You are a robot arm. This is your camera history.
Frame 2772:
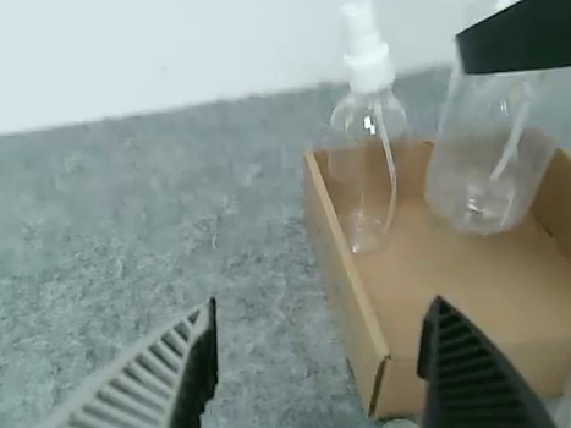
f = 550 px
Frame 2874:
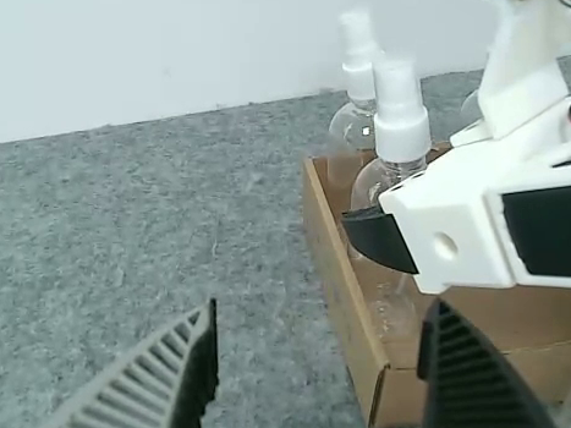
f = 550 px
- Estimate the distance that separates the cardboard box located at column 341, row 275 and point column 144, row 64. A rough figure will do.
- approx 356 mm
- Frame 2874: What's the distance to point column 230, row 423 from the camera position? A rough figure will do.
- Depth: 297 mm.
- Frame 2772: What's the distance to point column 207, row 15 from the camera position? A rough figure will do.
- Estimated at 542 mm.
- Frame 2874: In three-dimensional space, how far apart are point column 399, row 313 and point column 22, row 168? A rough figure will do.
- Straight line: 360 mm.
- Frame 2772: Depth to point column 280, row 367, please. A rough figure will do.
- The depth is 321 mm.
